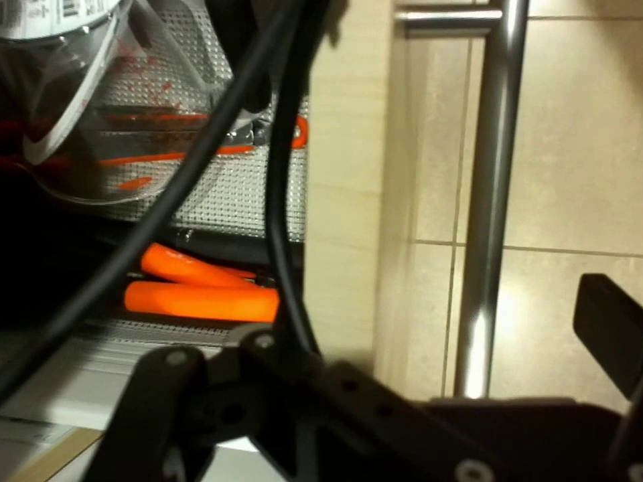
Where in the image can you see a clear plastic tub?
(91, 100)

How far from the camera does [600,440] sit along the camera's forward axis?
8.3 centimetres

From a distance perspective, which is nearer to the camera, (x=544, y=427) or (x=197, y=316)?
(x=544, y=427)

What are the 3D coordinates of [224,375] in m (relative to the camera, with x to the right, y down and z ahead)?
(-0.022, 0.030, 0.113)

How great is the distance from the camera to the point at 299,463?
100 mm

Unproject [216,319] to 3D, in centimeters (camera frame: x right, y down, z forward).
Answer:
(-7.8, 5.9, 37.5)

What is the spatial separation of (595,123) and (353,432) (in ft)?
2.718

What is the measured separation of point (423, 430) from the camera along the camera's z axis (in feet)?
0.255

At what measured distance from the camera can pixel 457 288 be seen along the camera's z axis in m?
0.855

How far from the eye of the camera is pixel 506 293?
82.9cm

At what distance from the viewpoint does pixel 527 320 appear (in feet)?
2.711

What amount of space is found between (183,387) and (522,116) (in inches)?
31.83

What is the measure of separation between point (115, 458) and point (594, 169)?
0.843 metres

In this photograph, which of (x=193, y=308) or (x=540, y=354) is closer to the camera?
(x=193, y=308)

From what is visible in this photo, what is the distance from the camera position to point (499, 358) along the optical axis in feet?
2.784

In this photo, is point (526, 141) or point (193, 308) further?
point (526, 141)

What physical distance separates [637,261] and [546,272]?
5.50 inches

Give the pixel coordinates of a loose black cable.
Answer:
[144, 228]

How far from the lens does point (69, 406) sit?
28.7 cm
